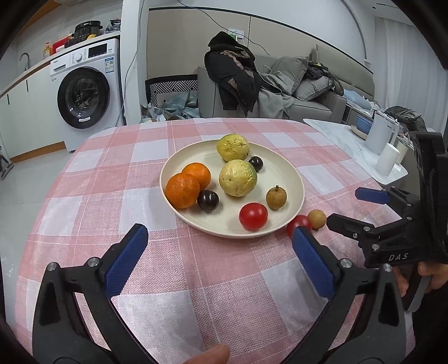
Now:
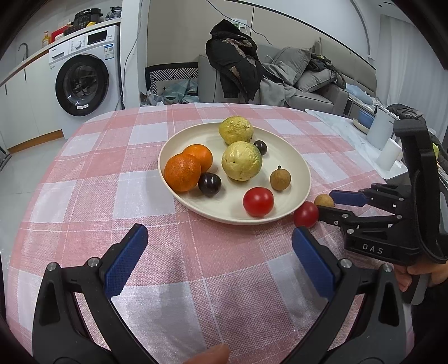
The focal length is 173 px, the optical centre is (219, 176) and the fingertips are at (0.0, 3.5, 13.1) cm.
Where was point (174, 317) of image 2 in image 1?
[176, 322]
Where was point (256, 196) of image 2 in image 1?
[251, 211]
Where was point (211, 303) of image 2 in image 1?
[209, 309]
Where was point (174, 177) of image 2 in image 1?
[175, 195]
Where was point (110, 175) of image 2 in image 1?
[115, 191]
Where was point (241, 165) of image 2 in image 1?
[237, 183]
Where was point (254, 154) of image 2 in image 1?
[249, 172]
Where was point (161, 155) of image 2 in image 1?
[162, 174]
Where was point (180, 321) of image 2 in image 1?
[181, 325]
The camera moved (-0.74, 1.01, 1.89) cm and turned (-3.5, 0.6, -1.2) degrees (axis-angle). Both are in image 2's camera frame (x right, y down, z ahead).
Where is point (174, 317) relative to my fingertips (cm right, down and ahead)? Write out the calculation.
Same point in image 1: (176, 322)
Lens distortion: too large to triangulate
Depth by eye ≈ 12.4 cm
Right of the camera ≈ -4.5 cm
Down from the camera ≈ 14.1 cm
Offset = (right, down, depth) - fingertips = (-4.5, 14.1, 12.4) - (0.0, 3.5, 13.1) = (-4.5, 10.6, -0.7) cm
Would the fingertips close on that exact spot? no
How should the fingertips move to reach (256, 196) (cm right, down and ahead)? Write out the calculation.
Same point in image 1: (251, 211)
Lens distortion: small
Corrected for the turn = (251, 211) rotated by (3.5, -0.6, 1.2) degrees = (248, 201)
Parallax in x = 248 - 256 = -8 px, too small to triangulate
Depth by eye ≈ 21.0 cm
Right of the camera = (x - centre x) * depth / focal length = (256 - 219) * 21.0 / 173 = 4.5 cm
Down from the camera = (y - centre y) * depth / focal length = (196 - 176) * 21.0 / 173 = 2.4 cm
Offset = (right, down, depth) - fingertips = (4.5, 2.4, 21.0) - (0.0, 3.5, 13.1) = (4.5, -1.1, 7.9) cm
Would the fingertips close on that exact spot? no
